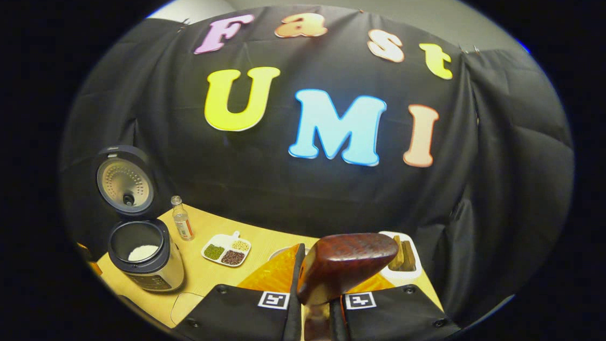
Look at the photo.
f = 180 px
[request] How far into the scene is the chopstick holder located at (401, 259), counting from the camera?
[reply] 12.2 in.
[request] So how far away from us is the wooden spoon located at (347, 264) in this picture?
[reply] 2.0 in.
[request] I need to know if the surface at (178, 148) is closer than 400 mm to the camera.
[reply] No.
